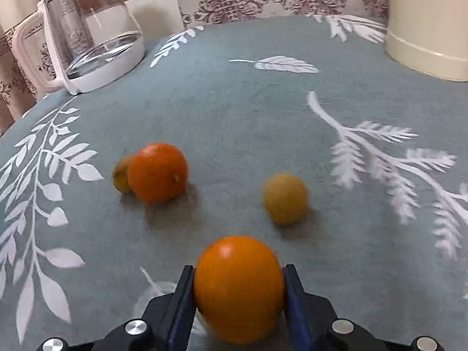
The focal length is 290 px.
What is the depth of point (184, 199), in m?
0.184
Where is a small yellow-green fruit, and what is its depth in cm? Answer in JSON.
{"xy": [121, 174], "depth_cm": 18.6}
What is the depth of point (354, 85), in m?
0.233
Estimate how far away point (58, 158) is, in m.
0.255
